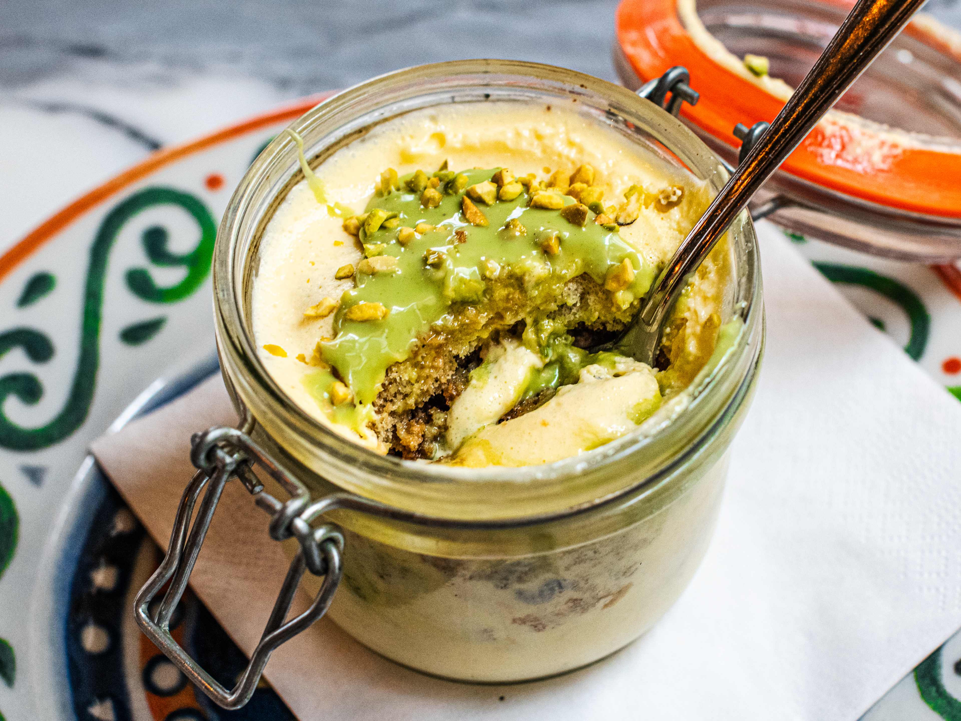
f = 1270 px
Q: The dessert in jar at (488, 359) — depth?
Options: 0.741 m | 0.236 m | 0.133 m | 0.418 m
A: 0.236 m
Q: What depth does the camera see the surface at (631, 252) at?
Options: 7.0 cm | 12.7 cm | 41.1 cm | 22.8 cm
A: 22.8 cm
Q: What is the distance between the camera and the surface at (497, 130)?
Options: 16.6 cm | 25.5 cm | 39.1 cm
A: 25.5 cm
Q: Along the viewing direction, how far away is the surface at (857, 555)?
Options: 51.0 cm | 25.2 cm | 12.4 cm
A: 25.2 cm
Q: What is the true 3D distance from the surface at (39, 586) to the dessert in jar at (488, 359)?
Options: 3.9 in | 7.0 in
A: 3.9 in
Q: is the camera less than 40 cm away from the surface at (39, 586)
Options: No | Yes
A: Yes
